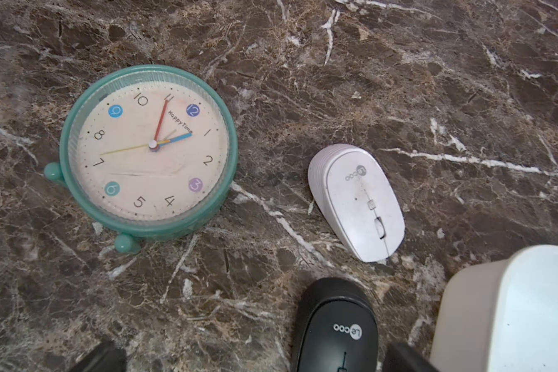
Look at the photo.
How far left/right must the TCP travel to sit in line with the white mouse @ column 350, row 185?
Options: 7.6 centimeters to the left | 7.6 centimeters to the right
-> 7.6 centimeters to the right
The teal clock: how far in front of the fingers, along the direction the hand points?
Options: 28.1 centimeters | 60.6 centimeters | 13.1 centimeters | 130.5 centimeters
-> 13.1 centimeters
Give me the fingertip distance to the black mouse @ column 336, row 338.
Options: 11.7 centimeters | 24.6 centimeters | 16.9 centimeters | 8.0 centimeters
-> 11.7 centimeters
From the fingertips, how far forward (along the gripper axis) is the white mouse @ column 350, row 185?
Options: 13.9 centimeters | 7.7 centimeters | 4.2 centimeters
-> 13.9 centimeters
Gripper-to-teal clock alignment offset, please.
Options: 7.7 centimeters to the left, 1.6 centimeters up | 7.7 centimeters to the right, 1.6 centimeters up
-> 7.7 centimeters to the left, 1.6 centimeters up
